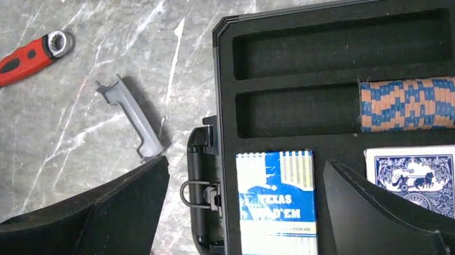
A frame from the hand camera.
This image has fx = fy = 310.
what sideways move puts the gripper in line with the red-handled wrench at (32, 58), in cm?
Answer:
left by 28.3 cm
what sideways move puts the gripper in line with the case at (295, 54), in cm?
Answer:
right by 4.1 cm
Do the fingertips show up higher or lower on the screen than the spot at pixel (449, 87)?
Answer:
lower
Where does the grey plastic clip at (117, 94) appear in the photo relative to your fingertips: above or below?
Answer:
above
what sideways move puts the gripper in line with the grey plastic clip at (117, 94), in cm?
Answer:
left by 16.1 cm
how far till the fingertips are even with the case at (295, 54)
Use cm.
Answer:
15.0 cm
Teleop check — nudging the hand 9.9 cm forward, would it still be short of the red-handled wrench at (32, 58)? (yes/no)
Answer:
yes
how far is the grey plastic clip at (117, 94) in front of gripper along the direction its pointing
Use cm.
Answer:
18.1 cm
